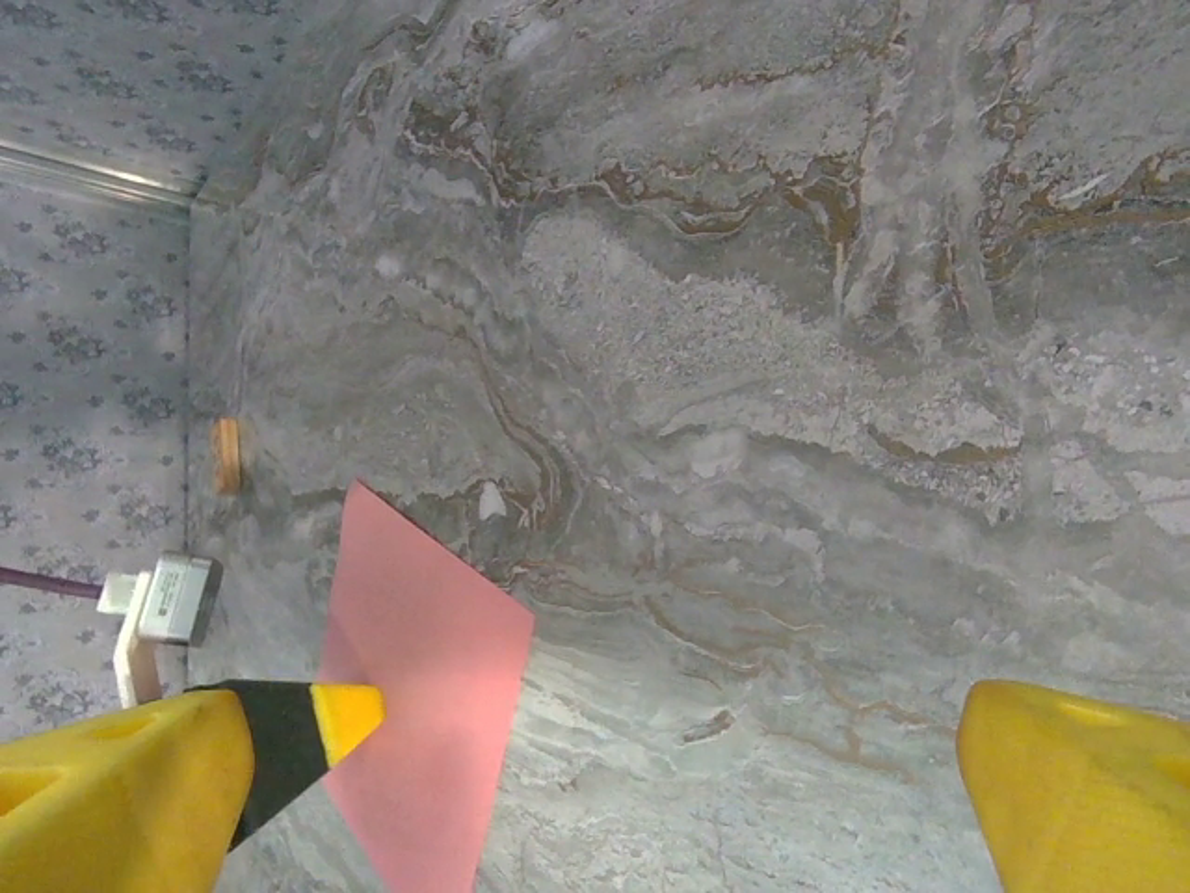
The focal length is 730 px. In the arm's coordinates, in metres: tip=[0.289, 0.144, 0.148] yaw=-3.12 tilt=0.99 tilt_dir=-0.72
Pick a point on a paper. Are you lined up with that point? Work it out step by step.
Paper: at (419, 691)
Going straight down, the gripper lands at: (998, 638)
Offset right in the picture ≈ -0.287 m
Offset up in the picture ≈ -0.045 m
Picture right, in the arm's axes = (cos(yaw), sin(yaw)) = (cos(-3.12), sin(-3.12)) = (-1.000, -0.022)
Picture up, in the arm's axes = (-sin(yaw), cos(yaw)) = (0.022, -1.000)
Move = offset right × picture right + offset up × picture up = -0.287 × (-1.000, -0.022) + (-0.045) × (0.022, -1.000) = (0.286, 0.051) m
New position = tip + move = (0.289, 0.144) + (0.286, 0.051) = (0.575, 0.195) m
Distance to move = √(0.286² + 0.051²) = 0.291 m
Lined up (within 0.02 m)? 0.291 ≥ 0.02, so no
